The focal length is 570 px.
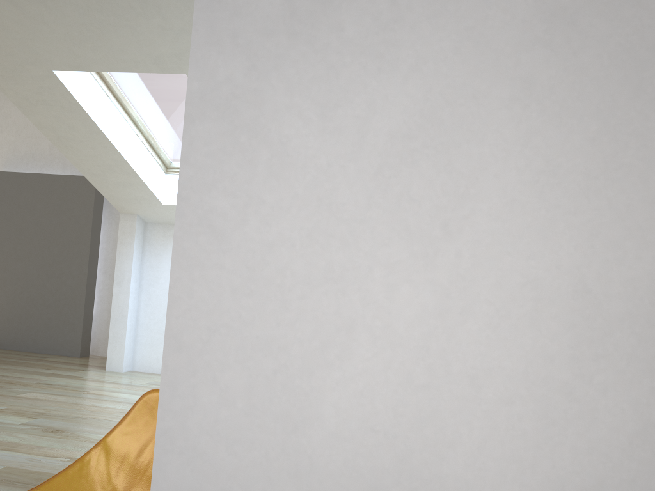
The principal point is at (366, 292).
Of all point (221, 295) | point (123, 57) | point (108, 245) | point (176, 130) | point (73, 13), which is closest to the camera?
point (221, 295)

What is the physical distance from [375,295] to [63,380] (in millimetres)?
5943

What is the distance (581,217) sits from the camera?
0.25m

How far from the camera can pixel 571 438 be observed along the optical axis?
0.82 ft

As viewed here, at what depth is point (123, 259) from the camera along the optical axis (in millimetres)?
6155

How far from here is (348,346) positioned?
267 millimetres

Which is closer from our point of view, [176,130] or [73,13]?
[73,13]

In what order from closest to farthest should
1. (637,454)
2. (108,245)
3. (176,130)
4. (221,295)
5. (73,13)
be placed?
(637,454)
(221,295)
(73,13)
(176,130)
(108,245)

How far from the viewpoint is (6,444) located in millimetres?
3248

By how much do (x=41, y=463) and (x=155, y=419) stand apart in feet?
6.54

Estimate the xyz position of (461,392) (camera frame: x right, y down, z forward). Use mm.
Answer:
(43, 46, 258)

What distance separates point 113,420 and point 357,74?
4270 millimetres

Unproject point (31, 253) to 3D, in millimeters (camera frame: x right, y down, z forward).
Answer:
(-4201, -489, 7102)

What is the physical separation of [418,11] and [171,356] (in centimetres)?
20

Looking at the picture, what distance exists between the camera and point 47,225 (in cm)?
708

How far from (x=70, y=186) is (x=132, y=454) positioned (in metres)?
6.63

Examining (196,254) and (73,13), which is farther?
(73,13)

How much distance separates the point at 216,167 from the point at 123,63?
435cm

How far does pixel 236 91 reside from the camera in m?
0.28

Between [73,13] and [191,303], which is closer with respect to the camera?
[191,303]

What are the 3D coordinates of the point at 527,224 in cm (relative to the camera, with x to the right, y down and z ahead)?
(7, -3, 26)

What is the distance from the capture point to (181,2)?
343 centimetres

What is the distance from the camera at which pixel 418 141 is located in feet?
0.87
